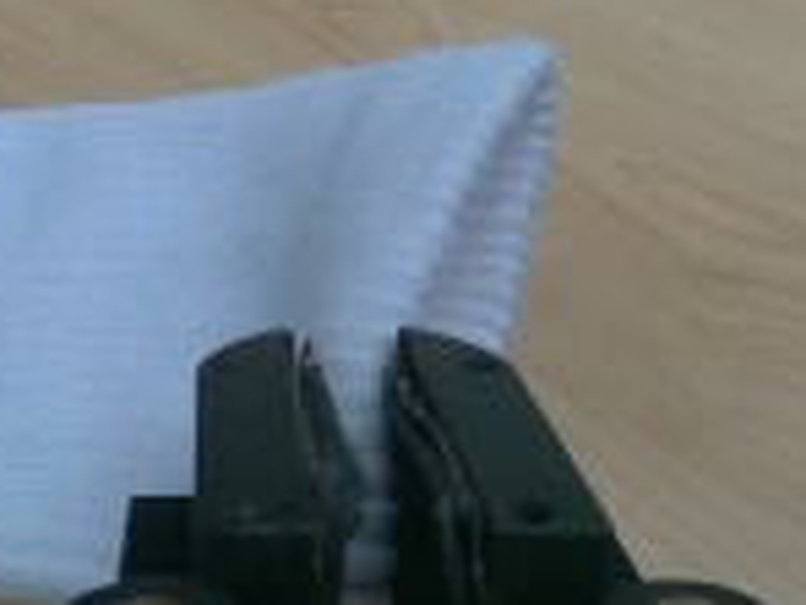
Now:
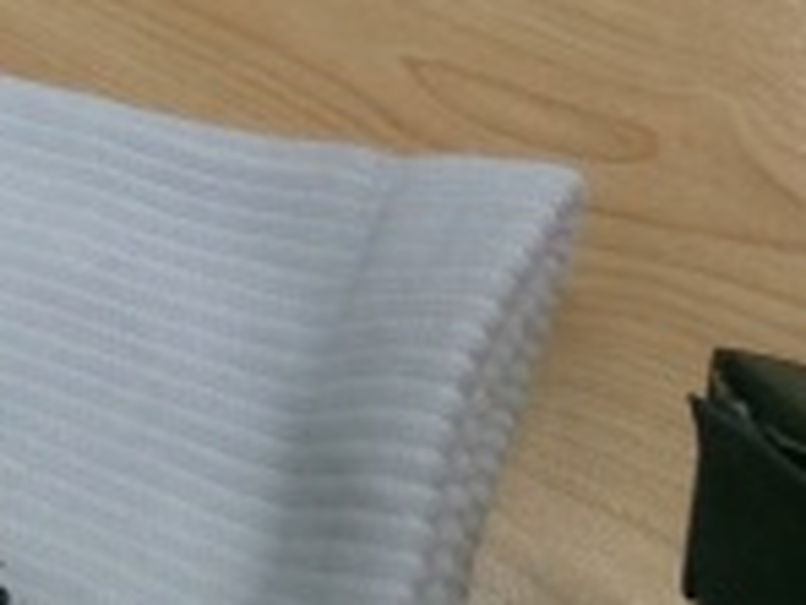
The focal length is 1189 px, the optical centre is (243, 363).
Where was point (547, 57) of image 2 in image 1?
[730, 167]
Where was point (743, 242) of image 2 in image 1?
out of view
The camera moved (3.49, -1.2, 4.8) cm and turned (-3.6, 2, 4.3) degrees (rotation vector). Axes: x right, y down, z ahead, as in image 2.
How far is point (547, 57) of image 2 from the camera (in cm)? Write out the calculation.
Same point in image 1: (730, 167)
Lens distortion: small
Without the rotation = (730, 167) rotated by (3.6, -2, -4.3) degrees = (670, 58)
Shift in x = 670 - 547 = 123 px
Pixels from centre = 670 - 243 = 427 px
Depth = (focal length · move right - pixels from centre · move ahead) / shift = (1189 · 3.49 - 427 · 4.8) / 123 = (4149.61 - 2049.6) / 123 = 2100.01 / 123 = 17.1 cm
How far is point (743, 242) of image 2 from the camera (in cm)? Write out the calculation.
Same point in image 1: out of view, so can't triangulate
Depth ≈ 15.4 cm
